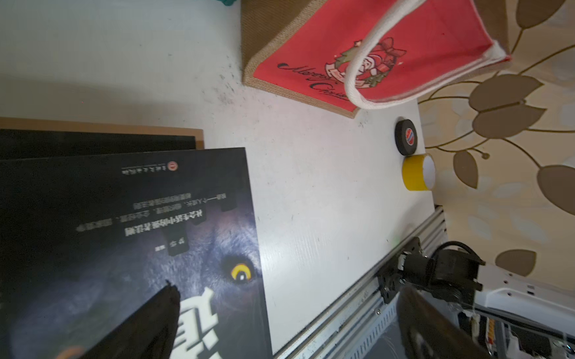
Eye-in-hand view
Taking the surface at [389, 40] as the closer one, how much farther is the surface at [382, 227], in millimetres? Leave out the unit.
257
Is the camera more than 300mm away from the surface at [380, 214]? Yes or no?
yes
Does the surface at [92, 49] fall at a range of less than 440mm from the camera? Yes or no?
yes
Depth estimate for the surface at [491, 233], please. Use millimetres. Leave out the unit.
640
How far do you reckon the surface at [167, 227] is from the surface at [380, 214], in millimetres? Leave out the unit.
454
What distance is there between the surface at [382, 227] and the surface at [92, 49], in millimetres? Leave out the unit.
544
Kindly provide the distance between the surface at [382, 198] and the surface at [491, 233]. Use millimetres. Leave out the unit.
414
